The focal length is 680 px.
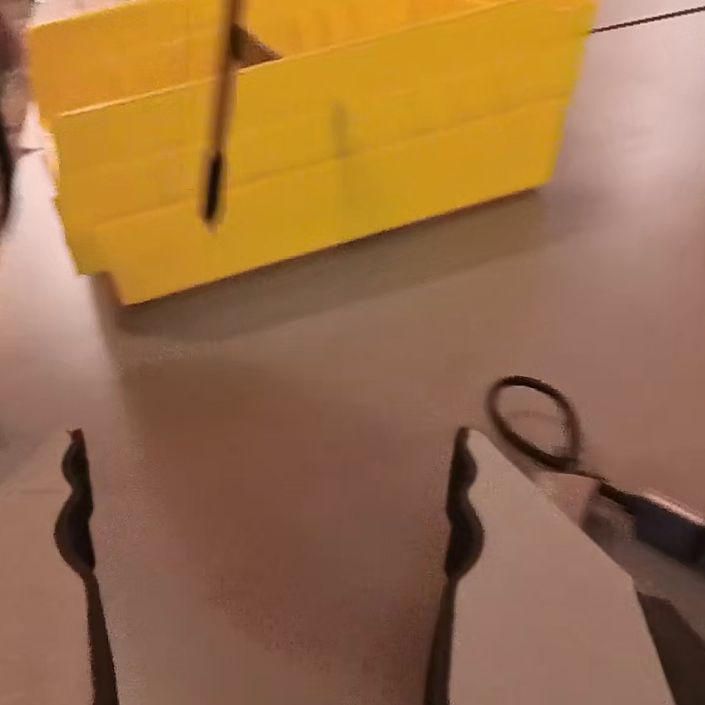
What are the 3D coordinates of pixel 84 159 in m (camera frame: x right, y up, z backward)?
(-0.126, 0.085, -0.325)

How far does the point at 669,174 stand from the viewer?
458 millimetres

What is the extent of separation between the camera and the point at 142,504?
256 millimetres

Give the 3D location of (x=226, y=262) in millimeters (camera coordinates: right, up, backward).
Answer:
(-73, 46, -390)

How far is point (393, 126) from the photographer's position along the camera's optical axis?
386 mm

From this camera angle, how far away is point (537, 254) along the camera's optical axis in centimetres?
39.3

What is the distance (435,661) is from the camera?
7.6 cm

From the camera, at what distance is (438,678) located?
7.3 cm

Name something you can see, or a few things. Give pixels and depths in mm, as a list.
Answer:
- yellow bin (347, 122): 374 mm

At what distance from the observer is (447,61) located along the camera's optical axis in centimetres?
38.0

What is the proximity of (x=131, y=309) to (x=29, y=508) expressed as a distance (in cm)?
29.6

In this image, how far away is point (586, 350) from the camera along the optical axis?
32.1 cm
